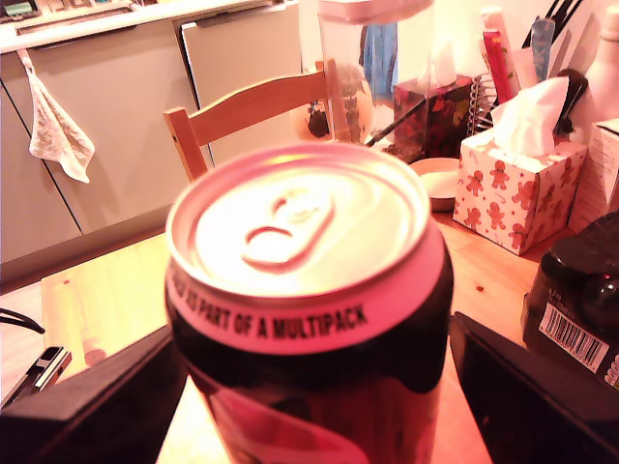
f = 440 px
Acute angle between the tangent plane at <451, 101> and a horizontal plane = 85 degrees
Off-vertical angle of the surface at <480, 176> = 0 degrees
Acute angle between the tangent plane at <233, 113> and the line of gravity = 5 degrees
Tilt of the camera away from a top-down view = 55 degrees
